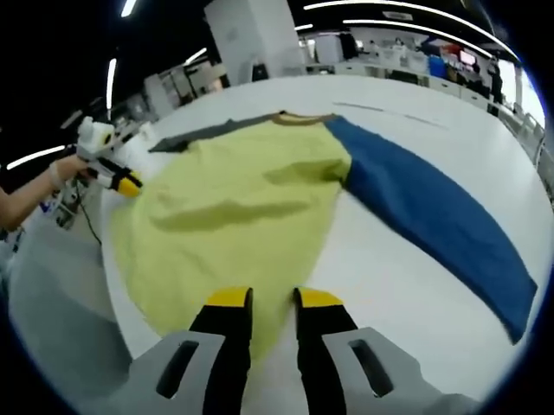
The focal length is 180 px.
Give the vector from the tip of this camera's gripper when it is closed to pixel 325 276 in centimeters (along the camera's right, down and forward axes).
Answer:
(2.6, -0.6, -0.5)

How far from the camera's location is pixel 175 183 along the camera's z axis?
269mm

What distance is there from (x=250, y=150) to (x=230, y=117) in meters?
0.29

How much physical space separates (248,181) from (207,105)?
854 mm

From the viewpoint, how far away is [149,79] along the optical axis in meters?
3.80

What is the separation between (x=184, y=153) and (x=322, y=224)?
340 mm

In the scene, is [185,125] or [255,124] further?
[185,125]

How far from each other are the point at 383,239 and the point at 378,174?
0.246 feet

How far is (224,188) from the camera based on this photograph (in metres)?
0.22

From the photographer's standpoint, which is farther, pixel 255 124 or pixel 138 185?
pixel 255 124

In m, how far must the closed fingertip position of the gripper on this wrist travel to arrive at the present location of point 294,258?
0.02

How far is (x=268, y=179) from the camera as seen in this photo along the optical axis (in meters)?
0.20

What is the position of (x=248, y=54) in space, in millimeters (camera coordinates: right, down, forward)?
(-390, -2417, 2120)

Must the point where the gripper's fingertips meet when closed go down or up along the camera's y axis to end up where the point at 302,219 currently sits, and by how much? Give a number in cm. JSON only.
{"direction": "up", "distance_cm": 4.6}

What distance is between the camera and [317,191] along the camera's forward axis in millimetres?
176

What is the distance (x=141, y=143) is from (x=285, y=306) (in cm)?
102.8

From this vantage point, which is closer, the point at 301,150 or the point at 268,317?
the point at 268,317

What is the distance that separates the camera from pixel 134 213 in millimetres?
243

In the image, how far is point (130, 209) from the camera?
0.854ft

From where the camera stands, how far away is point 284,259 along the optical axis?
0.454 ft

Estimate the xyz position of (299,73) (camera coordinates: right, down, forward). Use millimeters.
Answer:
(405, -2165, 2335)

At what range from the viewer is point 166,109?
4758mm

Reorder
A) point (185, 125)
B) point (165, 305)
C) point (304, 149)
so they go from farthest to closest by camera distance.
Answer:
point (185, 125)
point (304, 149)
point (165, 305)

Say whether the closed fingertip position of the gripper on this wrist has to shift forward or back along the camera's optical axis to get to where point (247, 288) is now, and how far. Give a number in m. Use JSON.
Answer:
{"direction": "back", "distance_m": 0.023}

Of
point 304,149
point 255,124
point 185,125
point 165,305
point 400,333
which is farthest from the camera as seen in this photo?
point 185,125

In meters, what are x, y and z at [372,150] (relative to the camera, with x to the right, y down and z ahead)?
(0.130, -0.077, 0.208)

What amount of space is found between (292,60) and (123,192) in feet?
9.04
